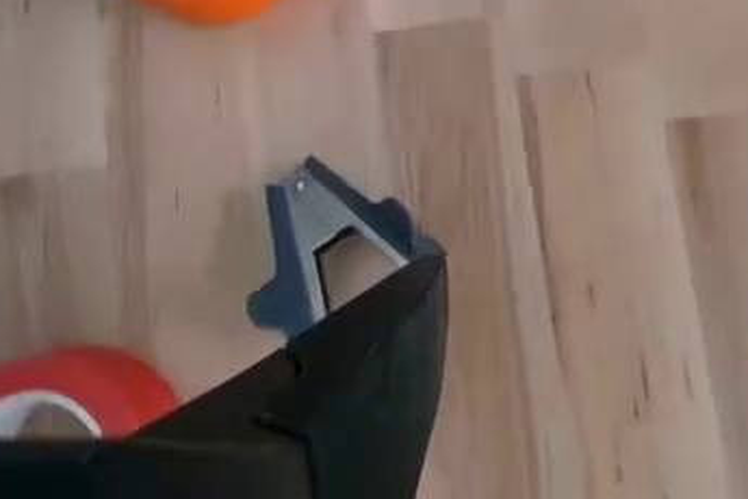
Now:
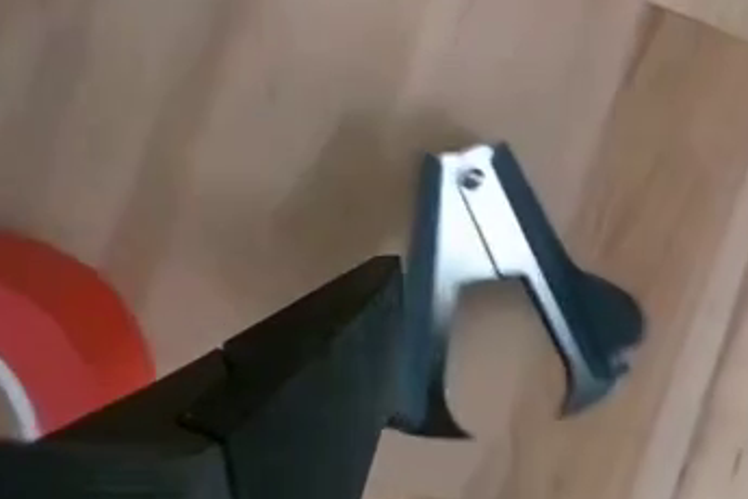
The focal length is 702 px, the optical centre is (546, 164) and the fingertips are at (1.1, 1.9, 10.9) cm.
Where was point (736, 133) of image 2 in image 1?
[474, 79]
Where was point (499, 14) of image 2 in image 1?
[287, 87]
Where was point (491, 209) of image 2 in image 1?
[317, 198]
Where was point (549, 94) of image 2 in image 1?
[339, 117]
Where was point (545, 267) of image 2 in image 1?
[360, 215]
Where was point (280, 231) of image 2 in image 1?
[212, 276]
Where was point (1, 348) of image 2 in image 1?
[69, 393]
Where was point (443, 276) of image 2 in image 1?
[303, 253]
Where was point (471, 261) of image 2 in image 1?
[317, 235]
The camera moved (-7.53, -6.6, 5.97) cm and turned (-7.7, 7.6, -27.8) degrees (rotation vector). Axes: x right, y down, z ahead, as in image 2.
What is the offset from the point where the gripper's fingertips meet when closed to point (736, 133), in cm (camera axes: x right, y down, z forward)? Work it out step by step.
Same point in image 1: (474, 79)
Lens distortion: small
Without the rotation = (474, 79) rotated by (7.7, -7.6, 27.8) degrees = (452, -66)
Disparity in x = 452 - 736 = -284 px
Pixels from centre = 452 - 546 = -94 px
Depth = (focal length · move right - pixels from centre · move ahead) / disparity = (702 · (-7.53) - (-94) · 5.97) / (-284) = (-5286.06 - (-561.18)) / (-284) = -4724.88 / (-284) = 16.6 cm
Right of the camera = (x - centre x) · depth / focal length = (736 - 546) · 16.6 / 702 = 4.5 cm
Down from the camera = (y - centre y) · depth / focal length = (133 - 164) · 16.6 / 702 = -0.7 cm
Offset = (right, down, depth) - fingertips = (4.5, -0.7, 16.6) - (1.1, 1.9, 10.9) = (3.4, -2.6, 5.7) cm
Between the fingers? no
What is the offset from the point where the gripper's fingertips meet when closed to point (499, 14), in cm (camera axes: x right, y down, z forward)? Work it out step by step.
Same point in image 1: (287, 87)
Lens distortion: small
Without the rotation = (287, 87) rotated by (7.7, -7.6, 27.8) degrees = (264, -162)
Disparity in x = 264 - 499 = -235 px
Pixels from centre = 264 - 546 = -282 px
Depth = (focal length · move right - pixels from centre · move ahead) / disparity = (702 · (-7.53) - (-282) · 5.97) / (-235) = (-5286.06 - (-1683.54)) / (-235) = -3602.52 / (-235) = 15.3 cm
Right of the camera = (x - centre x) · depth / focal length = (499 - 546) · 15.3 / 702 = -1.0 cm
Down from the camera = (y - centre y) · depth / focal length = (14 - 164) · 15.3 / 702 = -3.3 cm
Offset = (right, down, depth) - fingertips = (-1.0, -3.3, 15.3) - (1.1, 1.9, 10.9) = (-2.1, -5.2, 4.4) cm
Between the fingers? no
